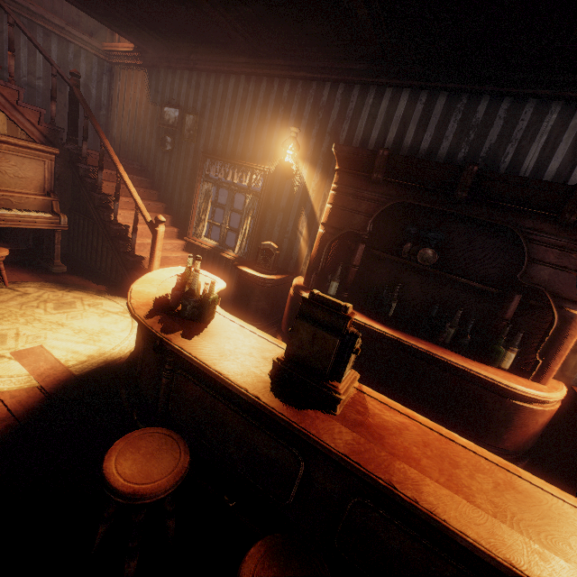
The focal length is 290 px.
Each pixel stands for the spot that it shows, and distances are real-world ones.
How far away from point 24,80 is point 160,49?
8.30ft

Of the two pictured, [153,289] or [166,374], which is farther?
[153,289]

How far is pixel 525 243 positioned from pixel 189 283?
3294mm

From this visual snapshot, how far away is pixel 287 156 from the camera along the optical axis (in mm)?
4277

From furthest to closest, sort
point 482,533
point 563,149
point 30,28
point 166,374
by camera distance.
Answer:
point 30,28
point 563,149
point 166,374
point 482,533

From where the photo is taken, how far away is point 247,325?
2457 mm

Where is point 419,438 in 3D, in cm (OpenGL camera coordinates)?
(77, -89, -170)

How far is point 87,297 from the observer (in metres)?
4.12

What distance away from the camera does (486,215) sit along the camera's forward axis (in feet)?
10.1

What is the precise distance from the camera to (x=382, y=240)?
3.95 m

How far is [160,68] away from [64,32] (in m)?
1.80

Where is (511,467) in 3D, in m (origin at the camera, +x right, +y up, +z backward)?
(1.28, -1.03, -1.66)

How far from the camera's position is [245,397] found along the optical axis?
1.65 meters

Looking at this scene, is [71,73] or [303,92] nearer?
[303,92]

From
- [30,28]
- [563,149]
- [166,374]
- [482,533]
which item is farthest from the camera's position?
[30,28]

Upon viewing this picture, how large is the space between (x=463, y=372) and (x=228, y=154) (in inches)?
188

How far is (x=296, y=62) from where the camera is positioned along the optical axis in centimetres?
417

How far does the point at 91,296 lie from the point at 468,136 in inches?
213

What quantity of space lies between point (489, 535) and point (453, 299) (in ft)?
9.36

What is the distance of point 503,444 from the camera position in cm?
296

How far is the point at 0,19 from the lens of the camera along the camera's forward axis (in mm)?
4738

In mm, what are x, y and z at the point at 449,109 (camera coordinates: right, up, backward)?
(1923, 2138, -3447)

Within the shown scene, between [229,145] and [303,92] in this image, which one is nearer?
[303,92]
